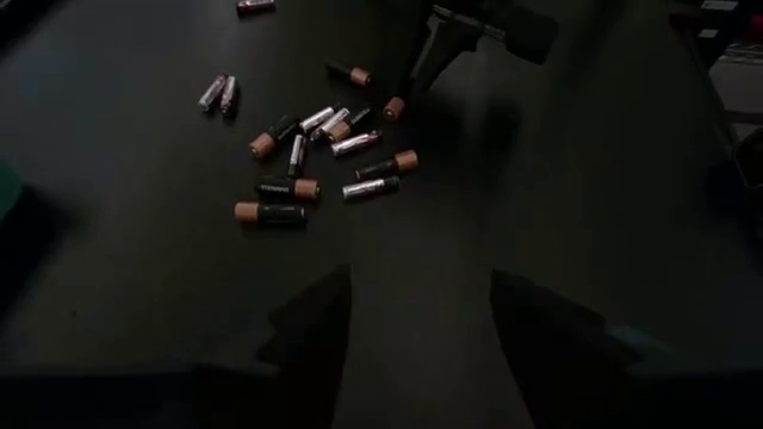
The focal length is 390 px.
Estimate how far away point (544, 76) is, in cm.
37.7
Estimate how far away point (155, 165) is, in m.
0.317
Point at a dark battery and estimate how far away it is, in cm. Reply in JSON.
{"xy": [279, 186], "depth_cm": 29.2}
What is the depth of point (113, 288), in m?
0.259
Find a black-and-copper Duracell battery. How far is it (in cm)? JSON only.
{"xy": [281, 130], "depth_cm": 32.4}
